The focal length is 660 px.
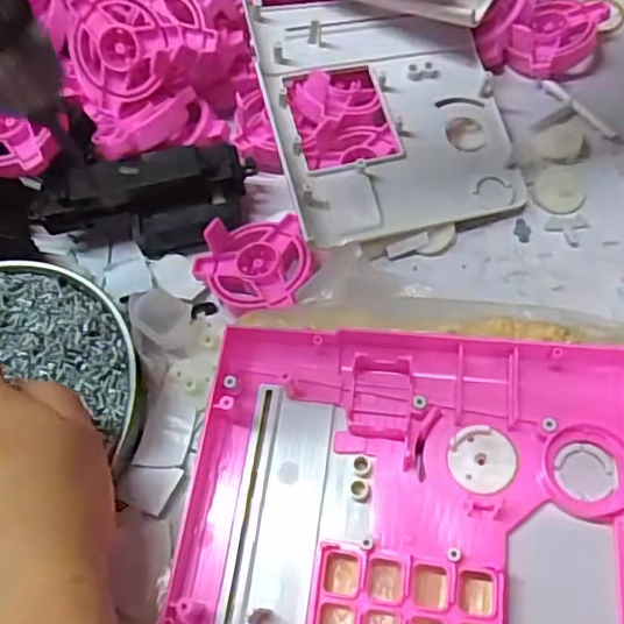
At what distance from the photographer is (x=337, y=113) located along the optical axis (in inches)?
13.16

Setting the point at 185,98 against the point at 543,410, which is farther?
the point at 185,98

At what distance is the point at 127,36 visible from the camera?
1.027 ft

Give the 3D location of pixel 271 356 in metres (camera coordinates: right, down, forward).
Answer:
(-0.015, 0.017, 0.252)

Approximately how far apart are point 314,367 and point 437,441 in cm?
5.3

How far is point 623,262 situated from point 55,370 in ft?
0.848

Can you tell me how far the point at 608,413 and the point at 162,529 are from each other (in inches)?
6.81

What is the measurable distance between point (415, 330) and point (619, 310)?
103 millimetres

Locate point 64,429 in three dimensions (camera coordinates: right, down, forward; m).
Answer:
(-0.077, 0.037, 0.205)

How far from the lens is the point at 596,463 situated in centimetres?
22.7

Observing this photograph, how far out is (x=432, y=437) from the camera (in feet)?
0.774

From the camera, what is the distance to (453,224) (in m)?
0.304

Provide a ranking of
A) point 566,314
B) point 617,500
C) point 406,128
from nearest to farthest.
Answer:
point 617,500
point 566,314
point 406,128

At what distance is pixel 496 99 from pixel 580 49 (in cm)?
4.8

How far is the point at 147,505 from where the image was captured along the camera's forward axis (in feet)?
0.858

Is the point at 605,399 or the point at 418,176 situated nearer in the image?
the point at 605,399

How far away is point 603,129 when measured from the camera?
32.6cm

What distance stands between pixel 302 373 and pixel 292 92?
15.6cm

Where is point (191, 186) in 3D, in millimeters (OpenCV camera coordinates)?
(-57, -59, 308)

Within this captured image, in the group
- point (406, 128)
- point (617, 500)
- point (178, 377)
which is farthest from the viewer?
point (406, 128)

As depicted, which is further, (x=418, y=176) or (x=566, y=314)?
(x=418, y=176)

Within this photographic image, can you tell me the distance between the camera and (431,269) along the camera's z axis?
304 millimetres

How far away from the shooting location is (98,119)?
0.335 meters
